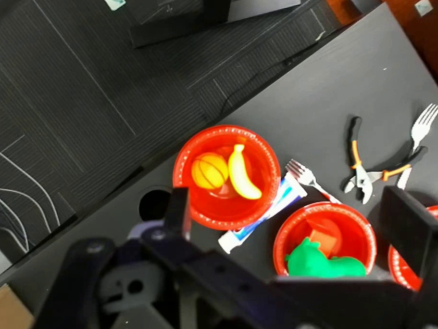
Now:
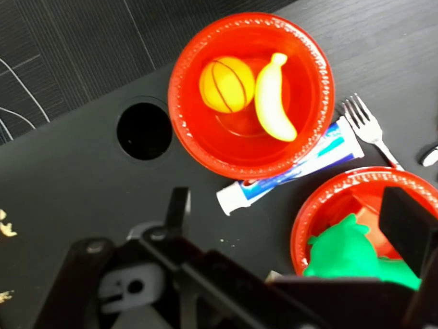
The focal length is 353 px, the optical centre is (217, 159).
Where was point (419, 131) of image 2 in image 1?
[337, 171]
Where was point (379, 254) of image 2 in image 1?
[330, 256]
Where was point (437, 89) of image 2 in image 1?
[341, 143]
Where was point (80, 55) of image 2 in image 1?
[61, 128]
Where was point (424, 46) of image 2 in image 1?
[327, 119]
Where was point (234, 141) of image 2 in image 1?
[222, 205]
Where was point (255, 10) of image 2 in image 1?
[203, 63]
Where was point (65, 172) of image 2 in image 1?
hidden
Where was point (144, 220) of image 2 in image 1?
hidden
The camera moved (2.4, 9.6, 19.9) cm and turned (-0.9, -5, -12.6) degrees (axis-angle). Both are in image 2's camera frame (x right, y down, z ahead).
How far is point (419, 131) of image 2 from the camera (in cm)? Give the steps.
In image 1: (337, 171)
Lens distortion: small
Without the rotation = (337, 171) rotated by (0.9, 5, 12.6) degrees = (367, 196)
Disparity in y = 196 - 131 = 65 px
Pixels from centre = 196 - 159 = 37 px
Depth = (focal length × move down - pixels from centre × move ahead) / disparity = (353 × 9.6 - 37 × 19.9) / 65 = (3388.8 - 736.3) / 65 = 2652.5 / 65 = 40.8 cm
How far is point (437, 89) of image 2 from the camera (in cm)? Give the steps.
In image 1: (341, 143)
Lens distortion: small
Without the rotation = (341, 143) rotated by (0.9, 5, 12.6) degrees = (378, 169)
Disparity in y = 169 - 89 = 80 px
Pixels from centre = 169 - 159 = 10 px
Depth = (focal length × move down - pixels from centre × move ahead) / disparity = (353 × 9.6 - 10 × 19.9) / 80 = (3388.8 - 199) / 80 = 3189.8 / 80 = 39.9 cm
